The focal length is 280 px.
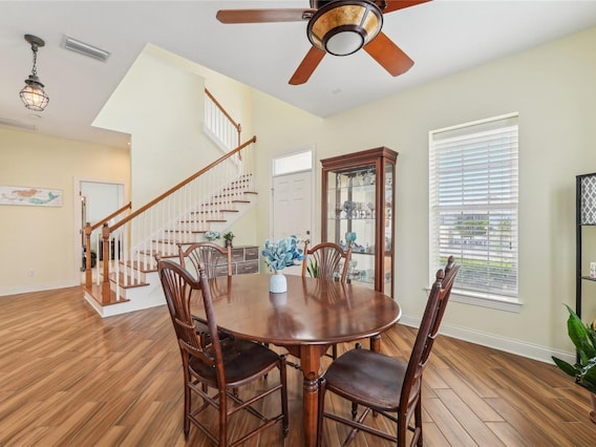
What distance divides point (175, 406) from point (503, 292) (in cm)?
298

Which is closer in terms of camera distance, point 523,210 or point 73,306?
point 523,210

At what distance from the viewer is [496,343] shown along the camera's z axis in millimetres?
2754

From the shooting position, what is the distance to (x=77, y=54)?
8.37 feet

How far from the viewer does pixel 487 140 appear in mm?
2857

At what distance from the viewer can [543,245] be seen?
8.33 ft

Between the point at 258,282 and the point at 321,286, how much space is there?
0.50m

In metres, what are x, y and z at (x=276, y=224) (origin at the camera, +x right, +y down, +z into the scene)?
(-0.37, 0.01, 4.87)

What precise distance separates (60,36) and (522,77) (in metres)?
4.01

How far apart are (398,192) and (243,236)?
2847 mm

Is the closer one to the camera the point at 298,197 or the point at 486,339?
the point at 486,339

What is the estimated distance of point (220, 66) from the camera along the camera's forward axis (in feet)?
9.01

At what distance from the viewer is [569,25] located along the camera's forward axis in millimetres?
2287

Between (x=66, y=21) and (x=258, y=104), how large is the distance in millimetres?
3305

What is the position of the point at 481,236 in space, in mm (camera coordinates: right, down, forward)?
(1851, 133, 2915)

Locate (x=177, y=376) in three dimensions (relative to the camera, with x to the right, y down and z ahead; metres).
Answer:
(-0.95, 1.21, 2.23)

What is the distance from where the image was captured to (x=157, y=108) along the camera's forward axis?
5.25 m

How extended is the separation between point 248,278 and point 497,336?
7.99ft

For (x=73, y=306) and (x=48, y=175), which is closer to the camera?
(x=73, y=306)

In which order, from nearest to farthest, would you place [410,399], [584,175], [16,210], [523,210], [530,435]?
[410,399] → [530,435] → [584,175] → [523,210] → [16,210]

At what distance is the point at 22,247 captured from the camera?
4782mm

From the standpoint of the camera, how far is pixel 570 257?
95.4 inches

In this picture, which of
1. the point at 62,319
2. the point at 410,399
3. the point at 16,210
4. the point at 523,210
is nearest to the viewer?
the point at 410,399
